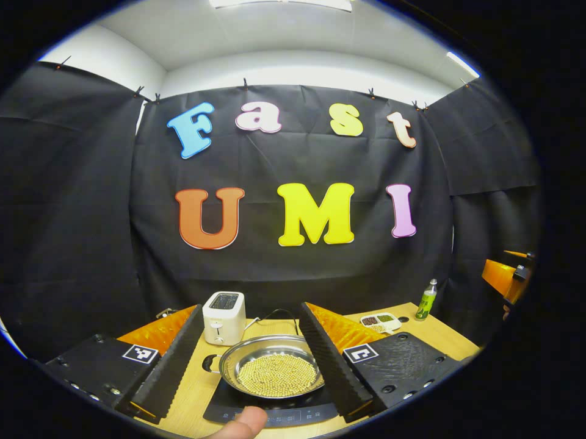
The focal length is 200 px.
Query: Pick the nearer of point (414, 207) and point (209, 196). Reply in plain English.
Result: Closer: point (209, 196)
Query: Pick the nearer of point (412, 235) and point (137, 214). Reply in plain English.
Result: Closer: point (137, 214)
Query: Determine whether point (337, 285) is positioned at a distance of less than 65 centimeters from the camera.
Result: No
